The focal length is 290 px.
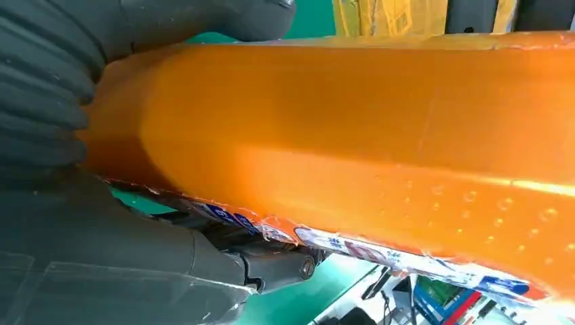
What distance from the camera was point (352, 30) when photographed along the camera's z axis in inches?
12.24

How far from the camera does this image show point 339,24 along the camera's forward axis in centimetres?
29.9

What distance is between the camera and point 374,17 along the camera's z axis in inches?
12.21
